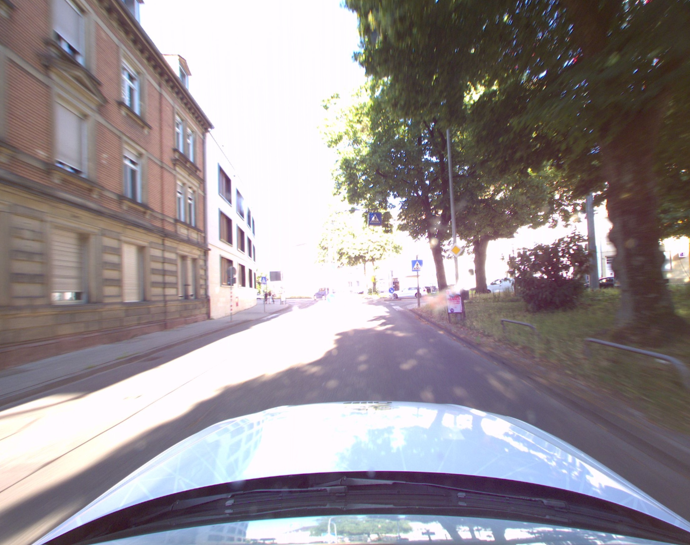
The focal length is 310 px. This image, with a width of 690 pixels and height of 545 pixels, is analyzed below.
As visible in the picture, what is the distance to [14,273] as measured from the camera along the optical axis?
7.68 m

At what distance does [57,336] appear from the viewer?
866 centimetres

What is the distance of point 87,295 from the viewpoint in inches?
398

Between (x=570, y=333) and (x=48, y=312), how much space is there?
1270cm

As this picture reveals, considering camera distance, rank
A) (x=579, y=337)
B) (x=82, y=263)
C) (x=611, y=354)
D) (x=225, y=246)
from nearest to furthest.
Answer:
1. (x=611, y=354)
2. (x=579, y=337)
3. (x=82, y=263)
4. (x=225, y=246)

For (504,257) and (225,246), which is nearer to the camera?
(504,257)

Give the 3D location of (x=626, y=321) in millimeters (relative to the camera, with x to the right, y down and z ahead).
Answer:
(4997, 853, 5081)

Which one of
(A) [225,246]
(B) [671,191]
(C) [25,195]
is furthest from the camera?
(A) [225,246]

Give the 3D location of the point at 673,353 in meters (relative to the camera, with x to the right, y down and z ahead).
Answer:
(4.81, 1.17, 4.14)

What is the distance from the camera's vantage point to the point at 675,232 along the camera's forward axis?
15.9m

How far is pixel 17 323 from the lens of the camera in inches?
301

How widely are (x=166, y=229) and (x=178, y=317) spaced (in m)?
4.04

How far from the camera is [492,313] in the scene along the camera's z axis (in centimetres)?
1107

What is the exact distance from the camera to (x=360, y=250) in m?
43.5

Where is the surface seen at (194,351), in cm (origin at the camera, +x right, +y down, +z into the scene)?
(-419, 220, 877)

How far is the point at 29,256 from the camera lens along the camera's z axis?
8.06 m

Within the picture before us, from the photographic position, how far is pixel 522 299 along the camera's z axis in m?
10.2

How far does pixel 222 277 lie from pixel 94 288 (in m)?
11.3

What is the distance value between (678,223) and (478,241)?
11126mm

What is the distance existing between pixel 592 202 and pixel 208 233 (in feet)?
59.4

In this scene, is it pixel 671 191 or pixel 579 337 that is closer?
pixel 579 337

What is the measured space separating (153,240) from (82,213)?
3.65 m

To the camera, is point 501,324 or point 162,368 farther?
point 501,324
